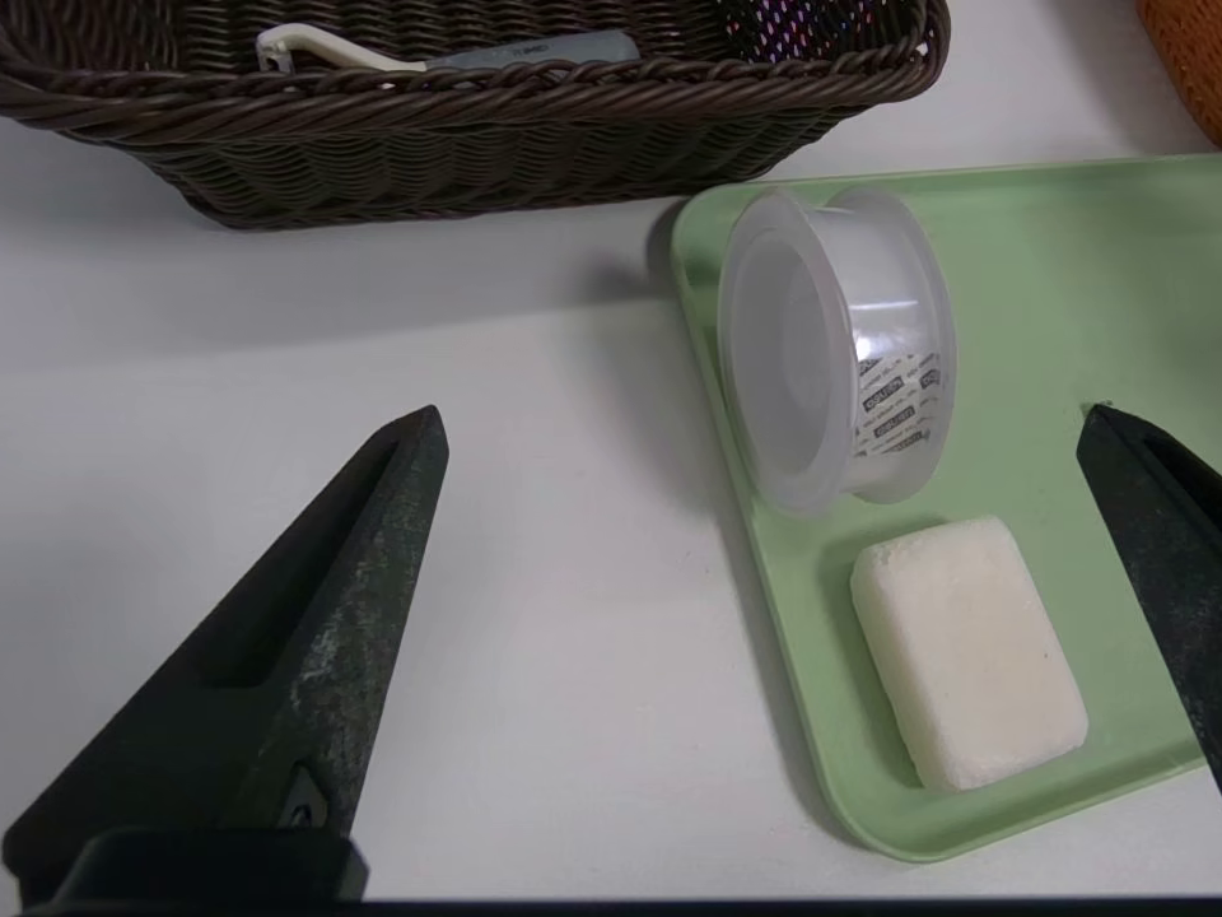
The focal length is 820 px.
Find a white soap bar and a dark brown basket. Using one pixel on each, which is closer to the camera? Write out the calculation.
White soap bar: at (982, 689), depth ≈ 27.2 cm
Dark brown basket: at (88, 87), depth ≈ 20.3 cm
Depths: 20.3 < 27.2
Closer to the camera: dark brown basket
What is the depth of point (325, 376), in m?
0.296
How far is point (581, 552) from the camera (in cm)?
29.2
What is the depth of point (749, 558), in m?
0.304
